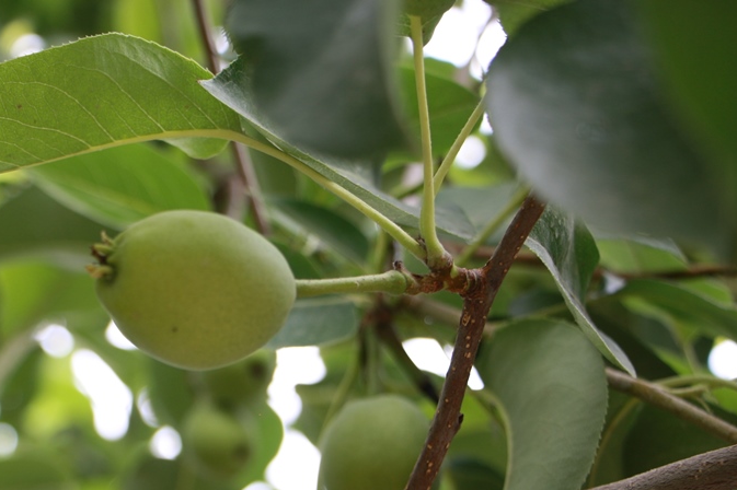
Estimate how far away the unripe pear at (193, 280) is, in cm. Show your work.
Opposite edges: (95, 290), (296, 290)
Actual size ≈ 3.9 cm
Size in the image = 296 − 95 = 201 px
Focal length ≈ 1580 px
Distance = focal length × actual size ÷ size in the image = 1580 × 3.9 ÷ 201 = 30.7 cm
